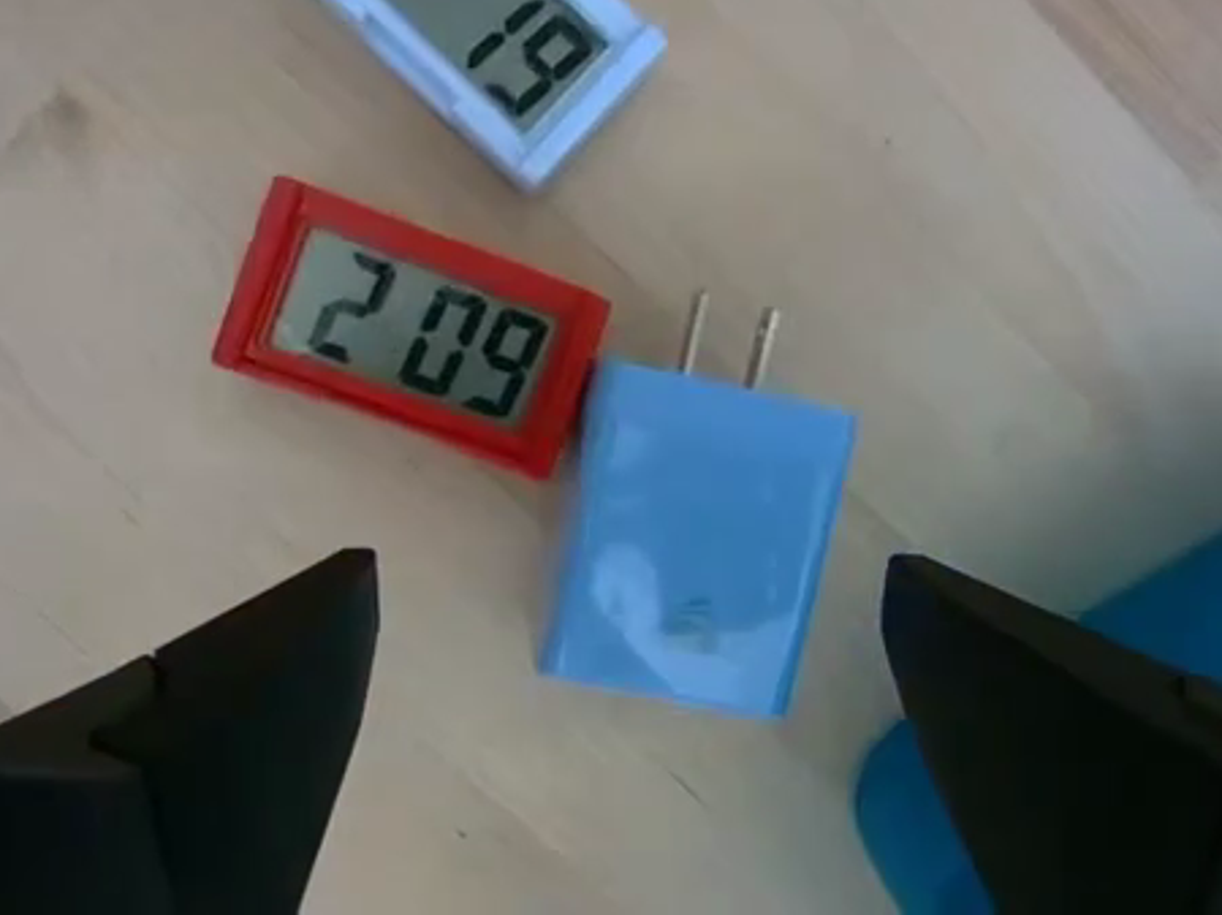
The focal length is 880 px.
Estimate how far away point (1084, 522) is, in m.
0.18
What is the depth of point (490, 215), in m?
0.17
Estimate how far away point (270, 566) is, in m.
0.17
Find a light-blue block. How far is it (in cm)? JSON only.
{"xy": [715, 462], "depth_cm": 14.4}
